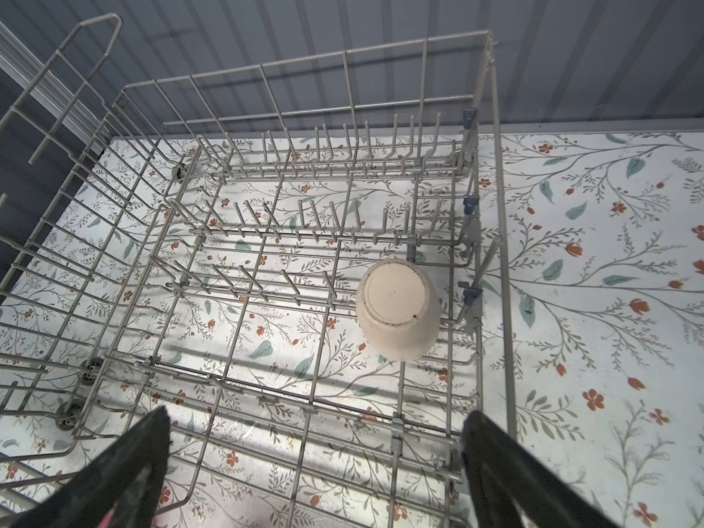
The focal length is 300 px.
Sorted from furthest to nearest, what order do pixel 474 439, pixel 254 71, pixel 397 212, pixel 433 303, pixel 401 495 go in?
pixel 254 71 > pixel 397 212 > pixel 401 495 > pixel 433 303 > pixel 474 439

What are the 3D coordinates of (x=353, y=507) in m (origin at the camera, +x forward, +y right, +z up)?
(0.295, 0.000, -0.221)

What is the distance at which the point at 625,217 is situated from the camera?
0.38 meters

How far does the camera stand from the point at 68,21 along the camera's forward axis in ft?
1.46

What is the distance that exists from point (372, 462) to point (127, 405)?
327mm

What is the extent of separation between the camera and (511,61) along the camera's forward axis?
0.41m

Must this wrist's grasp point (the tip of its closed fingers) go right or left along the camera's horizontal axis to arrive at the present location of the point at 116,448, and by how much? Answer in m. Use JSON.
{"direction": "left", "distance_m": 0.045}

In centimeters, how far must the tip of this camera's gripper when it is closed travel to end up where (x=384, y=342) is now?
13.8

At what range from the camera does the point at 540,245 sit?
0.38 meters

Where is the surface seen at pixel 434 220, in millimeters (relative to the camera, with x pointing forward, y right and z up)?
(407, 105, 55)

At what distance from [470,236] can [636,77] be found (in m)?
0.32

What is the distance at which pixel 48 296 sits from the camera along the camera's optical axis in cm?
47.2

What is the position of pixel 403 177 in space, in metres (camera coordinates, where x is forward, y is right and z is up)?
(0.452, 0.073, 0.122)

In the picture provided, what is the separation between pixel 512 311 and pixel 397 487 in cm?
21.0

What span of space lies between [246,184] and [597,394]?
1.712ft

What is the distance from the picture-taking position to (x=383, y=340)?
0.739 ft

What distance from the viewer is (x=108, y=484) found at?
0.195 ft

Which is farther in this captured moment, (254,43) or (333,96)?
(333,96)

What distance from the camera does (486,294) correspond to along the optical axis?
366mm

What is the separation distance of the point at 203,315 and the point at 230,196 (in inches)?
8.00

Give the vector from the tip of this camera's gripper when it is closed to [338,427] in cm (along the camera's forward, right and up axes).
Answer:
(23.2, -0.5, -11.8)

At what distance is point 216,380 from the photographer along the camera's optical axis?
12.78 inches

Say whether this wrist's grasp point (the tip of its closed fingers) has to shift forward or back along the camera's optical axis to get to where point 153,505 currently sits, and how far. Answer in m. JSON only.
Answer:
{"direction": "back", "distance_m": 0.018}

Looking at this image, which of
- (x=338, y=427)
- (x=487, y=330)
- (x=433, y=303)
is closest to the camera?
(x=433, y=303)

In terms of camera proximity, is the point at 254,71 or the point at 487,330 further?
the point at 254,71

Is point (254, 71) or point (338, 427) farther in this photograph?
point (254, 71)

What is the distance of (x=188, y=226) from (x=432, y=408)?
45.0cm
